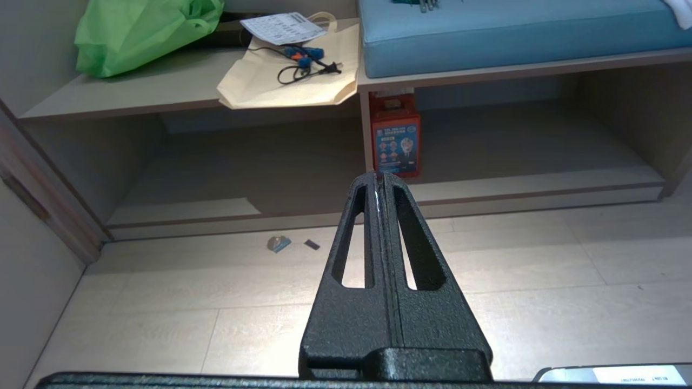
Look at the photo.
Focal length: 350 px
From the lens, the point at 543,172 is about 100 centimetres away.
Along the camera's viewing axis, the point at 479,276 is 85 centimetres out.
From where the picture was taken, the point at 526,44 is about 71 centimetres away.
Measured from the camera, the point at 607,67 is 72 centimetres away.
The point at 43,261 appears at a camera distance of 84 centimetres.
